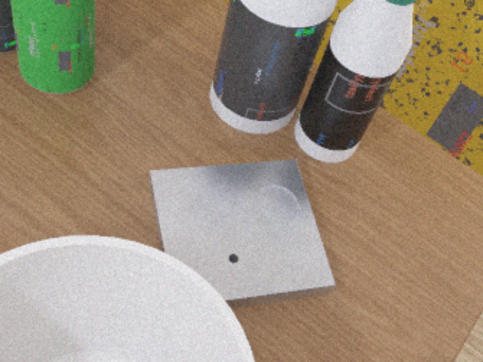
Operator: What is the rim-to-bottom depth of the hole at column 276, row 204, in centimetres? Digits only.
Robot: 0.3
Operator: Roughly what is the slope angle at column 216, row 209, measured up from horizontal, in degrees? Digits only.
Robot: 0
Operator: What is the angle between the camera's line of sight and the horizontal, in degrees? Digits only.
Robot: 54
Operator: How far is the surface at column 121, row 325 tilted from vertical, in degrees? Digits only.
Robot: 11
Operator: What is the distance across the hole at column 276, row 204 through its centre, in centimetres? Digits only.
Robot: 3.1
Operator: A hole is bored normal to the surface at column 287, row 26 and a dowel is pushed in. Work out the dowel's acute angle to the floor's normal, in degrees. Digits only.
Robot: 90
